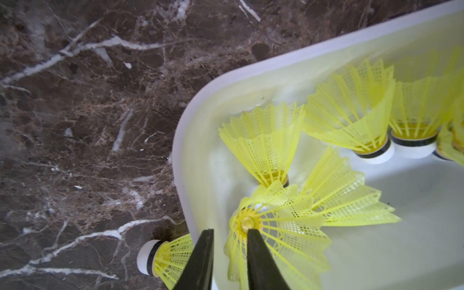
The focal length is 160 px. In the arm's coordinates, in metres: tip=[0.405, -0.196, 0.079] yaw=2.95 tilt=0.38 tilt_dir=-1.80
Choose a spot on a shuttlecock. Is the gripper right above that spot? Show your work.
Shuttlecock: at (162, 257)
Spot straight below the gripper: (229, 193)
Gap right in the image ~ -0.058 m
Gap up in the image ~ -0.044 m
Image right, in the arm's axes = (cos(yaw), sin(yaw)) = (cos(2.95), sin(2.95)) = (-0.982, 0.190)
Image up, in the arm's axes = (-sin(yaw), cos(yaw)) = (-0.190, -0.982)
Move = gap right * image right + gap up * image up = -0.058 * (-0.982, 0.190) + (-0.044) * (-0.190, -0.982) = (0.065, 0.032) m
Goal = tip + move = (0.405, -0.196) + (0.065, 0.032) = (0.470, -0.164) m
Distance to move = sqrt(0.065**2 + 0.032**2) = 0.072 m
Lined up (within 0.02 m)? 0.072 >= 0.02, so no
